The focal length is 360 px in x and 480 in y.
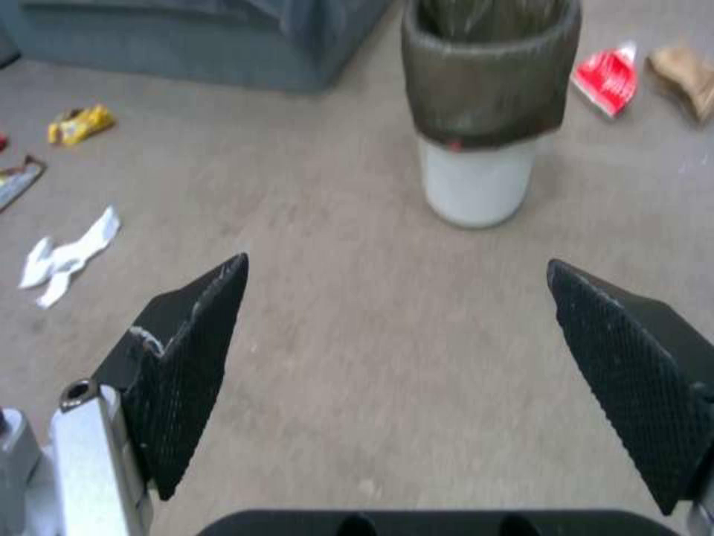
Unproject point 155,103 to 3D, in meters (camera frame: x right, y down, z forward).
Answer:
(-0.624, -0.398, 1.128)

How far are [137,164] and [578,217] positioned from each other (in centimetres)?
101.4

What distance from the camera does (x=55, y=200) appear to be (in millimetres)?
894

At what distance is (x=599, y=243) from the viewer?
23.87 inches

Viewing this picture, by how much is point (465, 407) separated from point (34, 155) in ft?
4.15

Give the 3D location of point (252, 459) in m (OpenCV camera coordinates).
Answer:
(-0.139, 0.185, 0.487)

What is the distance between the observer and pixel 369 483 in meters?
0.45

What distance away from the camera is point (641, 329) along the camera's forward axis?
0.08m

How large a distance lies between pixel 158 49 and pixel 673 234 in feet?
4.53

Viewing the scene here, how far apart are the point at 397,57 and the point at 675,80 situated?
66.7 centimetres

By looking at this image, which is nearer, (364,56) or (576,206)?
(576,206)

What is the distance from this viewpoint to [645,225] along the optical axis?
612 mm

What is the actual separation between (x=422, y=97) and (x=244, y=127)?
0.59m

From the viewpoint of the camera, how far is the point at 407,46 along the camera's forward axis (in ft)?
1.77

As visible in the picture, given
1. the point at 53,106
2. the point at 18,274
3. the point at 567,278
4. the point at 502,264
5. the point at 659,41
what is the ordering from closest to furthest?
the point at 567,278, the point at 502,264, the point at 18,274, the point at 659,41, the point at 53,106

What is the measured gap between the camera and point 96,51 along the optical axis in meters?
1.29

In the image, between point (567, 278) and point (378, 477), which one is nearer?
point (567, 278)

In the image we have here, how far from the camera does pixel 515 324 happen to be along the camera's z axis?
0.55 metres

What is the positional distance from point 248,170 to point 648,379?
87.0 cm

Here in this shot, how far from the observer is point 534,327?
0.54 metres

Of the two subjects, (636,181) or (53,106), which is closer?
(636,181)

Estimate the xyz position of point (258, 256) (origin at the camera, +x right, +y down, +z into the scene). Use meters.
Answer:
(-0.186, -0.025, 0.693)

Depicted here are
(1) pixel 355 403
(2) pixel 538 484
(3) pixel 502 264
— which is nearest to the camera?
(2) pixel 538 484
